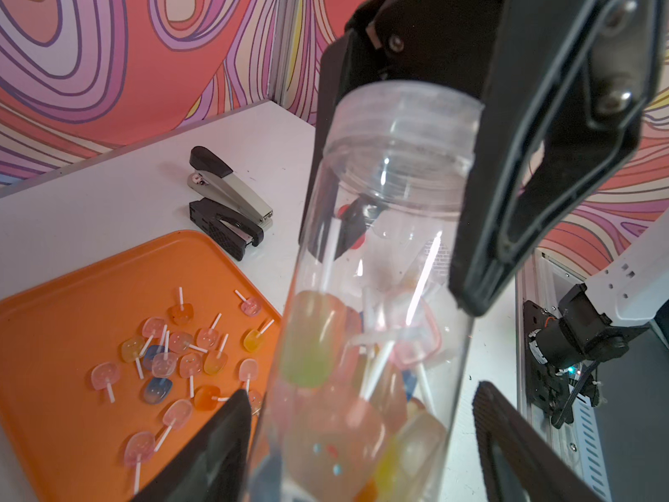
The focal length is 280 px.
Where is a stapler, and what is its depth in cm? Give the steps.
Position in the image: (232, 213)
Edge pixels: (198, 226), (241, 180)
Apparent span = √((241 - 198)² + (226 - 180)²) = 63 px
Actual span ≈ 8.9 cm
Depth = focal length × actual span / apparent span = 280 × 8.9 / 63 = 39.6 cm
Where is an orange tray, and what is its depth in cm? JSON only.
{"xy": [37, 342], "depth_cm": 26.7}
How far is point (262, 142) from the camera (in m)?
0.610
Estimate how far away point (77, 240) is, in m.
0.344
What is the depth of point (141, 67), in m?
0.456
